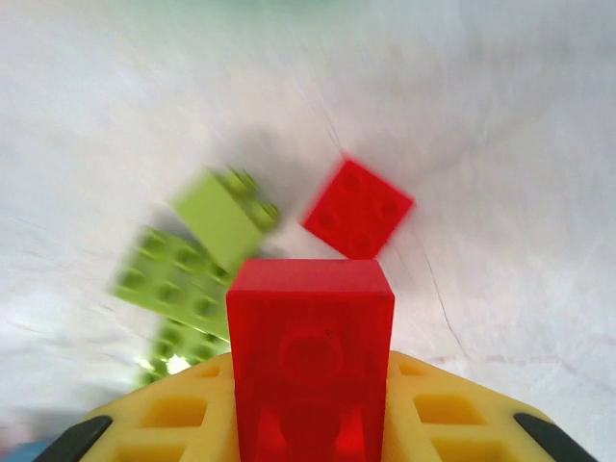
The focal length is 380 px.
depth of the spot at (44, 67)
Measure in cm.
About 16.6cm.
What's the distance from my viewpoint to the spot at (192, 194)? Measure in cm.
About 13.3cm.
Is it more than 7cm from the camera to the spot at (295, 22)? True or false?
True.
